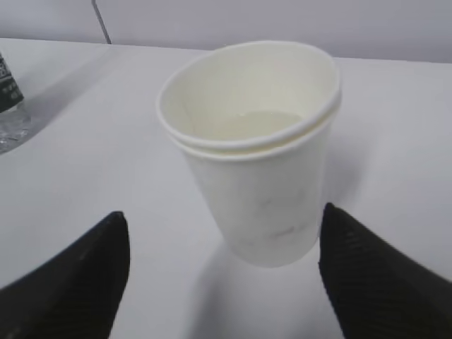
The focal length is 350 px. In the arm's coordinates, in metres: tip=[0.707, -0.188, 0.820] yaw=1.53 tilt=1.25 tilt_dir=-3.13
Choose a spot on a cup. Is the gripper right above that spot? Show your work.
Cup: at (255, 155)
Where the gripper would land: (242, 306)
Error right in the picture ~ 0.013 m
Error up in the picture ~ 0.013 m
Picture right, in the arm's axes = (cos(yaw), sin(yaw)) = (cos(1.53), sin(1.53)) = (0.041, 0.999)
Picture up, in the arm's axes = (-sin(yaw), cos(yaw)) = (-0.999, 0.041)
Move = error right * picture right + error up * picture up = 0.013 * (0.041, 0.999) + 0.013 * (-0.999, 0.041) = (-0.012, 0.014) m
Goal = tip + move = (0.707, -0.188) + (-0.012, 0.014) = (0.695, -0.174) m
Length of the move = sqrt((-0.012)**2 + 0.014**2) = 0.018 m
Lined up (within 0.02 m)? 0.018 < 0.02, so yes
